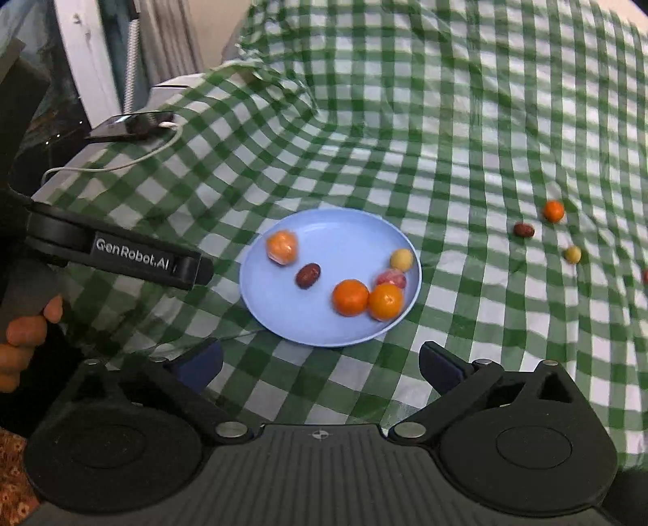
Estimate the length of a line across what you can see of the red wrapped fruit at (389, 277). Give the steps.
Real size ≈ 3.0 cm
Edge pixels: (377, 276), (405, 280)
Apparent size = √((405 − 377)² + (280 − 276)²) = 28 px
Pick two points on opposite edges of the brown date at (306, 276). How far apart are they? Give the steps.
Real size ≈ 3.2 cm
Edge pixels: (297, 286), (318, 265)
Apparent size = √((318 − 297)² + (286 − 265)²) = 30 px
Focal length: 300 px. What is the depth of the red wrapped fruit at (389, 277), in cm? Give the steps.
Depth = focal length × real size / apparent size = 300 × 3.0 / 28 = 32.1 cm
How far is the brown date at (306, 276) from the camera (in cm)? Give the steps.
Depth = focal length × real size / apparent size = 300 × 3.2 / 30 = 32.0 cm
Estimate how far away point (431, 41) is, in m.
0.439
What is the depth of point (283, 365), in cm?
27.5
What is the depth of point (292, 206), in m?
0.431
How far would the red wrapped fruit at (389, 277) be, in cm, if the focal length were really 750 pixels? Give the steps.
Depth = focal length × real size / apparent size = 750 × 3.0 / 28 = 80.4 cm
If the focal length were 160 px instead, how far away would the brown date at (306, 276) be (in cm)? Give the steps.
Depth = focal length × real size / apparent size = 160 × 3.2 / 30 = 17.1 cm
